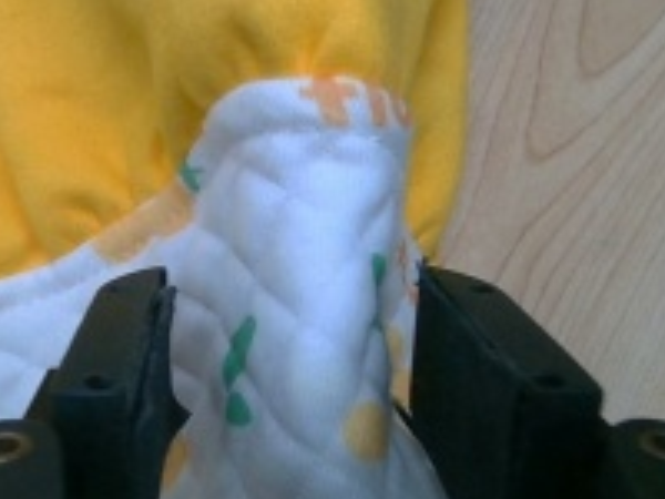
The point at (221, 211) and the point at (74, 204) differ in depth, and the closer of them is the point at (221, 211).
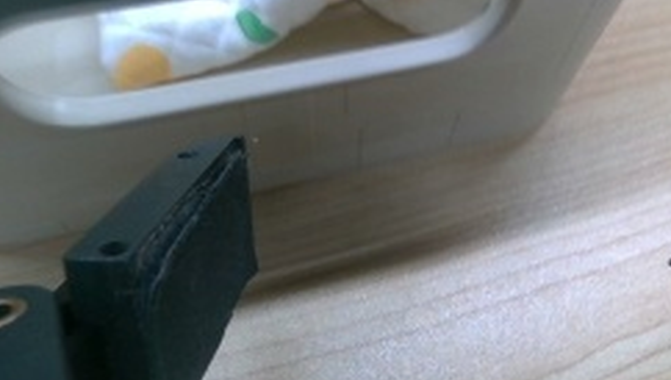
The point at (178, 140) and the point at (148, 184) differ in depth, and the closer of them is the point at (148, 184).
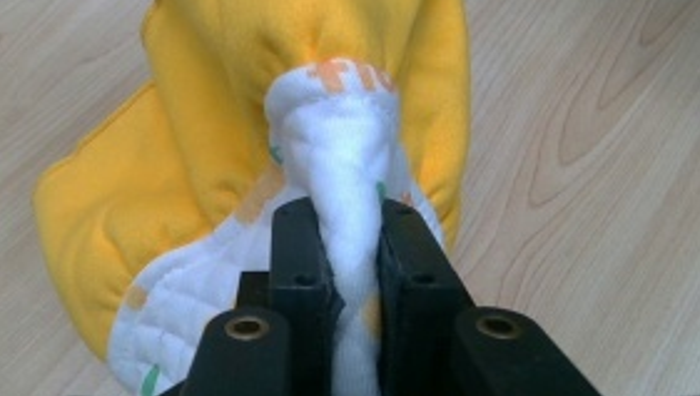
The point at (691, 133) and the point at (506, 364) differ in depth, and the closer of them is the point at (506, 364).
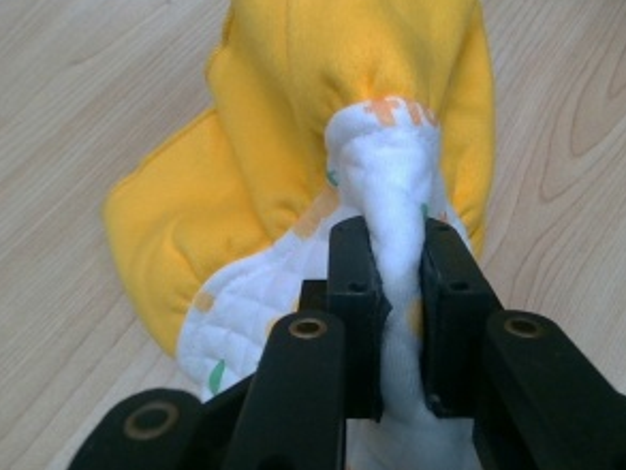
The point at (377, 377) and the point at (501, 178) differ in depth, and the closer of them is the point at (377, 377).
